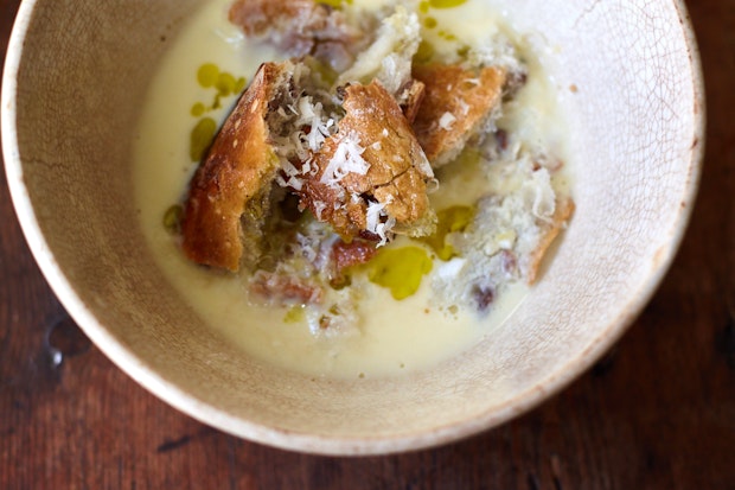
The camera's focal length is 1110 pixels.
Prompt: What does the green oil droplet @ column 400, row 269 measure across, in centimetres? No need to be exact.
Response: 2 cm wide.

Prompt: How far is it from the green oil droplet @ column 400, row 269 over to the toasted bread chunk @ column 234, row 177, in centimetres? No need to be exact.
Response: About 5 cm.

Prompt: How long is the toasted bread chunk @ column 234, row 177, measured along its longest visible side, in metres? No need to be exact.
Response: 0.06 m.

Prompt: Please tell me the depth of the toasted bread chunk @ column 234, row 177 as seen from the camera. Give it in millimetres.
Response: It's about 293 mm away.

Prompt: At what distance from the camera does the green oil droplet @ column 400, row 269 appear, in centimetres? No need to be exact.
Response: It's roughly 31 cm from the lens.

